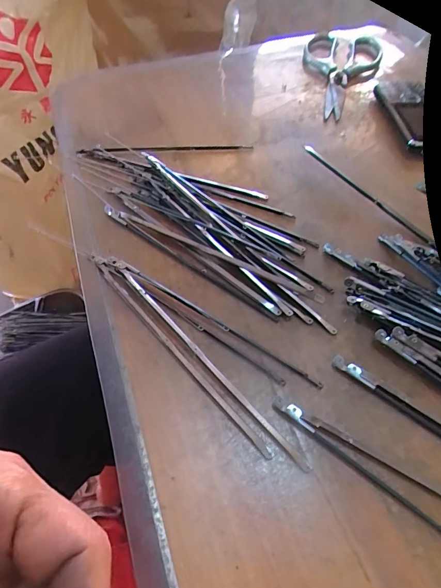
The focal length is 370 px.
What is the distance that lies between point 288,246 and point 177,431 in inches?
6.22

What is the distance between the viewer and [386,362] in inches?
9.24

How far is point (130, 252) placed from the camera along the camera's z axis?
294 millimetres

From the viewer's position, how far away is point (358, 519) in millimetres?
184

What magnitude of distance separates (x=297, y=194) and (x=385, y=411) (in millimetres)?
196

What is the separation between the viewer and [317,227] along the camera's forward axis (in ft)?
1.001

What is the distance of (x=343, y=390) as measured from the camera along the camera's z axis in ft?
0.734

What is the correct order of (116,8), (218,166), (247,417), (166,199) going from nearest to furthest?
(247,417) → (166,199) → (218,166) → (116,8)

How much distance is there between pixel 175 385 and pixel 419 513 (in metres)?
0.143

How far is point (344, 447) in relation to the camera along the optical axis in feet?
0.667

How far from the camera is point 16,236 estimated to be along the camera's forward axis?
1.034 meters

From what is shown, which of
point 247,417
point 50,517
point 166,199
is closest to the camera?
point 50,517

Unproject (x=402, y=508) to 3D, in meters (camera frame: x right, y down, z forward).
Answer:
(0.091, 0.107, 0.187)

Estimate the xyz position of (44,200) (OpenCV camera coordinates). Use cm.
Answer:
(-35.7, -18.9, 75.9)

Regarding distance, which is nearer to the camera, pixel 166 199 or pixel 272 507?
pixel 272 507

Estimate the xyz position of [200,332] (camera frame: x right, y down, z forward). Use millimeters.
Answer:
(-13, 25, 247)

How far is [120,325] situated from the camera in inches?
10.00

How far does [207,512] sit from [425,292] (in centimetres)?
18.7

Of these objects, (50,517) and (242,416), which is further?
(242,416)

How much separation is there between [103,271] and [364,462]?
209 millimetres

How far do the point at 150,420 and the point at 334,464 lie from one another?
0.340ft

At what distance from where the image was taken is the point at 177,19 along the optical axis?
2.504ft

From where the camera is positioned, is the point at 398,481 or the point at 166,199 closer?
the point at 398,481
